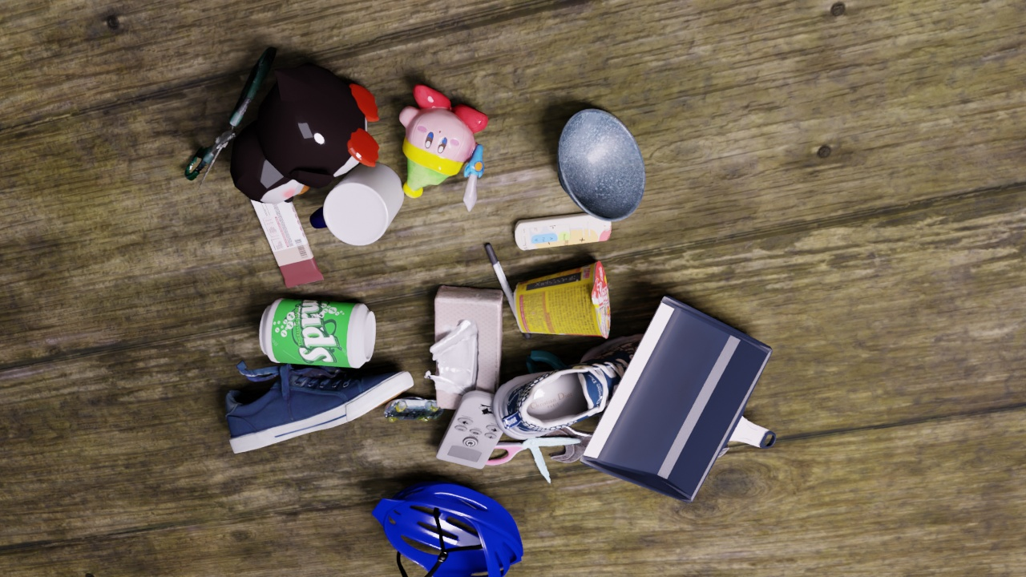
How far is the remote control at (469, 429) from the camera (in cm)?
105.2
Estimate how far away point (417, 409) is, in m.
1.053
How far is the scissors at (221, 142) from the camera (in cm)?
88.6
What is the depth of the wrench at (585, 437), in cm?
108.9
